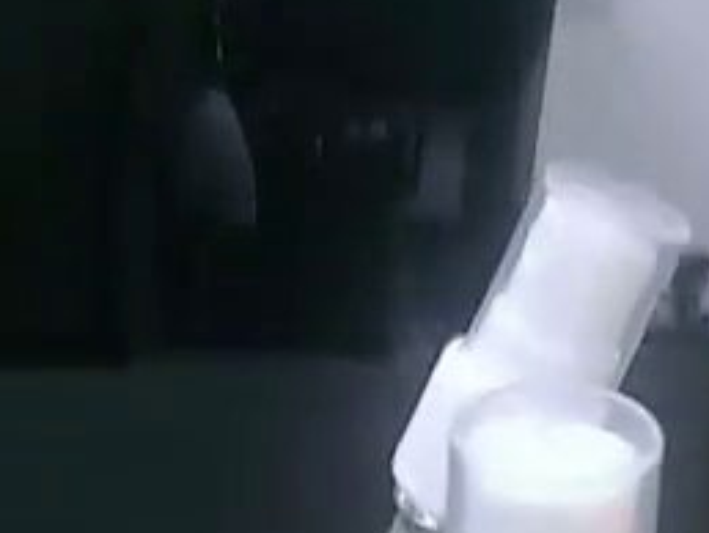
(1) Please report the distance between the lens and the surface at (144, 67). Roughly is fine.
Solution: 62cm.
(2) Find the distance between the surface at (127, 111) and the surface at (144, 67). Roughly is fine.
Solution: 2cm.
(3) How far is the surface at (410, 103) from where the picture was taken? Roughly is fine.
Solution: 146cm.
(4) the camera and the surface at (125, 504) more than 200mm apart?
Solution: Yes.
